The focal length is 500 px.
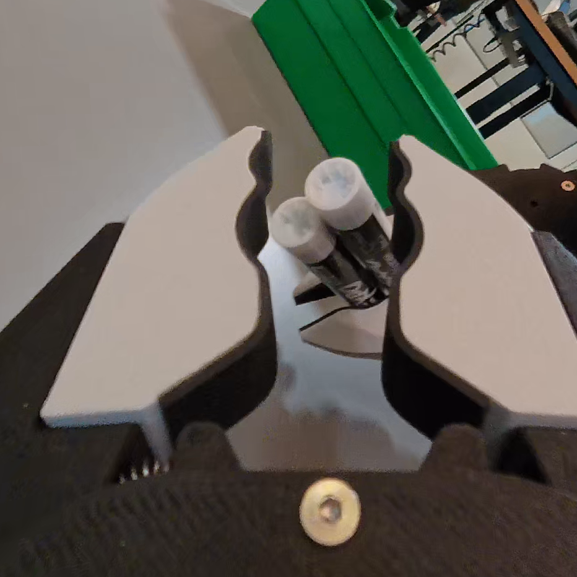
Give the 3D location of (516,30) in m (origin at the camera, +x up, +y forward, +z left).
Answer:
(0.973, 1.640, -0.867)

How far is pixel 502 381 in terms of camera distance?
6.9 cm

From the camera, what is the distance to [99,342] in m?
0.079

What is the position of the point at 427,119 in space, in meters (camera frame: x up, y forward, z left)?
(0.135, 0.367, -0.112)

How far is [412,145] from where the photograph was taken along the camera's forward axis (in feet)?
0.365

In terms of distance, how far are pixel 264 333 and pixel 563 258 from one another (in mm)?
53

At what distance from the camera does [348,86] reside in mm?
401

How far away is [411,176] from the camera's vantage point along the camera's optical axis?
10.3 cm

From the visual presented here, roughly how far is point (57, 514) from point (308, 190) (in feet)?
0.358

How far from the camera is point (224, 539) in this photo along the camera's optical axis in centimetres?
5.6

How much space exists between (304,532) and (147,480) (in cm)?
1.7

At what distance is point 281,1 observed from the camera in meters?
0.419

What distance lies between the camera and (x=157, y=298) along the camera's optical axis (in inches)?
3.28

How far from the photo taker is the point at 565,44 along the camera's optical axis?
1.496 meters

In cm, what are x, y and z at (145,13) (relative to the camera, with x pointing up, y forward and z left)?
(18.2, 30.7, 9.4)
